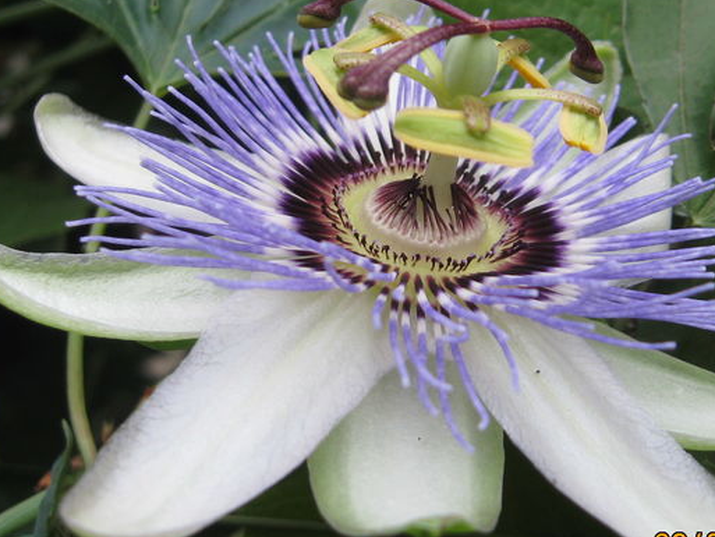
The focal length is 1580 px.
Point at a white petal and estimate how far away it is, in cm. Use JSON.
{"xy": [230, 417], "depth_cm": 13.4}
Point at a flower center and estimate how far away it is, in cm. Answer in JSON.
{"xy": [420, 218], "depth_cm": 16.1}
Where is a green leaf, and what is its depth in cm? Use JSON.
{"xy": [685, 10], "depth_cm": 16.9}
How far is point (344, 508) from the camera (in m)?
0.131
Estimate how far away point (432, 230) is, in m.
0.161
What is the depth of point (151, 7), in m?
0.188
